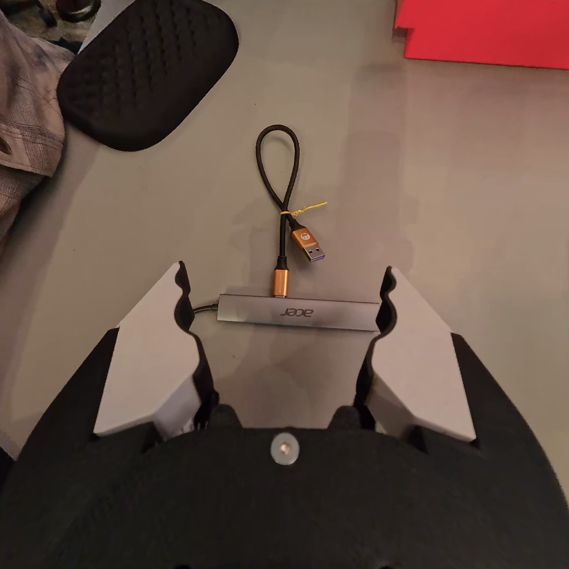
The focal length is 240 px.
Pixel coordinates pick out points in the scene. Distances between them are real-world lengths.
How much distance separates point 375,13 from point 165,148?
0.263 metres

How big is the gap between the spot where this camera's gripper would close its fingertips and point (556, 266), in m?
0.211

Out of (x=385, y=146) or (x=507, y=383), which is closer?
(x=507, y=383)

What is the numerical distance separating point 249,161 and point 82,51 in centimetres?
20.6

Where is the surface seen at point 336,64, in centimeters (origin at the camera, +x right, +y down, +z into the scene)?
(5.3, -22.2, 24.1)

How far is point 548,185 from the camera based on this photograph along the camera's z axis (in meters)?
0.199

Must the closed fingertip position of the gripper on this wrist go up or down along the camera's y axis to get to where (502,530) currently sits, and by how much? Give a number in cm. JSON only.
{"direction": "down", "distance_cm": 5.9}

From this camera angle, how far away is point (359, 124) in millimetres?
223

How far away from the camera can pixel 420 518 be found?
4.1 cm

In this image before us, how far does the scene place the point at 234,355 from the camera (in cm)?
18.3

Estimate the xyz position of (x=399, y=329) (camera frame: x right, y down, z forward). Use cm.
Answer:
(4.1, 1.6, 8.5)

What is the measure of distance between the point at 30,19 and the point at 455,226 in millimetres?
2374

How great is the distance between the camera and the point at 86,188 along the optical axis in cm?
22.4

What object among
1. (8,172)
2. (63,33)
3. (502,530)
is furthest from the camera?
(63,33)

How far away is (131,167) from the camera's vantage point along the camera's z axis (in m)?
0.227

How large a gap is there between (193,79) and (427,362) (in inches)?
11.77

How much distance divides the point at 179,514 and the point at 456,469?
0.180 feet

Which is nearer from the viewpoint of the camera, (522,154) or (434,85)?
(522,154)

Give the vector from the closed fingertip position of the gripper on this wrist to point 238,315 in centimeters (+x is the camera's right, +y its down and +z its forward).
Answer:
(-3.6, 3.9, 3.2)

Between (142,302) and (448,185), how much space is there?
24.3 centimetres

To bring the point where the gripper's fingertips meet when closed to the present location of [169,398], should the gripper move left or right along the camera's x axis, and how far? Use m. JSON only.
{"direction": "left", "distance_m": 0.030}

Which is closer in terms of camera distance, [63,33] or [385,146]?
[385,146]

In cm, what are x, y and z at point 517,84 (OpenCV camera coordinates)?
(21.8, -18.7, 22.3)

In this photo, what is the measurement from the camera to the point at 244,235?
20.5cm

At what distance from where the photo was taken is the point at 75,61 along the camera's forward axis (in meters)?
0.235

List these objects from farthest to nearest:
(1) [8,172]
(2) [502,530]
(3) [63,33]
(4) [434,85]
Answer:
(3) [63,33], (4) [434,85], (1) [8,172], (2) [502,530]

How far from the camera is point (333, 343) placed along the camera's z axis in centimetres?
18.1
